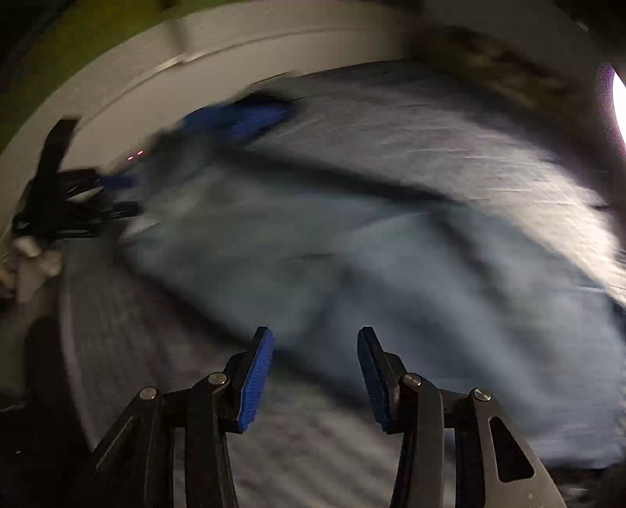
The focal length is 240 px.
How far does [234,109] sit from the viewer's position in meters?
0.396

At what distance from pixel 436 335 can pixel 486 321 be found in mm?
52

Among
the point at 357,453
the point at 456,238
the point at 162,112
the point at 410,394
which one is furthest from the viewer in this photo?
the point at 162,112

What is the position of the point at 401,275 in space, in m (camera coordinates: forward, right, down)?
(0.194, 0.075, 0.008)

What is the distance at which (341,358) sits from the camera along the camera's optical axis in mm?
164

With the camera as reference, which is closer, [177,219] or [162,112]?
[177,219]

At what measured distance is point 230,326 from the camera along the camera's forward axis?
0.622ft

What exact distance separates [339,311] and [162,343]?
17.0 cm

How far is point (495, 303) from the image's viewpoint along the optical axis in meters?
0.168

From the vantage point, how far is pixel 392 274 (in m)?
0.197

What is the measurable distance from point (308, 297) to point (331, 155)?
0.211 meters

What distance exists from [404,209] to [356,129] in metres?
0.198

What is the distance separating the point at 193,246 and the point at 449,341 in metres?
0.270

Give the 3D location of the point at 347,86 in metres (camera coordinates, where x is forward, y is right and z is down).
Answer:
(0.499, 0.091, -0.480)

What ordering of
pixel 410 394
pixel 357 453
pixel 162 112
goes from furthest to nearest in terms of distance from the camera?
1. pixel 162 112
2. pixel 357 453
3. pixel 410 394

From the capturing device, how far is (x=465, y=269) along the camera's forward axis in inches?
7.44

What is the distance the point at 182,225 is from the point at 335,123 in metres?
0.302

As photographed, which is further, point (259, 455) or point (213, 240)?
point (213, 240)

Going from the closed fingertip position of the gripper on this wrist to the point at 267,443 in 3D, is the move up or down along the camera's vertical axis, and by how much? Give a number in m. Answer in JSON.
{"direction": "down", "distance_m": 0.093}

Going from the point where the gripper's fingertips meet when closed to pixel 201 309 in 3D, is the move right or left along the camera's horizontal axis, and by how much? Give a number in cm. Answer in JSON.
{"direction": "left", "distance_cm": 10.4}

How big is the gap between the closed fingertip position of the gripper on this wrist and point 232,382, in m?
0.063

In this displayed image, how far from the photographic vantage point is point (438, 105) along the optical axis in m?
0.405

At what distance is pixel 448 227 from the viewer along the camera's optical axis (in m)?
0.216

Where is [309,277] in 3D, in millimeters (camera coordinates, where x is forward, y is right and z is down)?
(206, -3, 9)

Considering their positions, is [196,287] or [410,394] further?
[196,287]

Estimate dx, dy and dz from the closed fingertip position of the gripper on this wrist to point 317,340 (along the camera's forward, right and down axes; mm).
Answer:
(45, 3, 19)

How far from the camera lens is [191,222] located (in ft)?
0.893
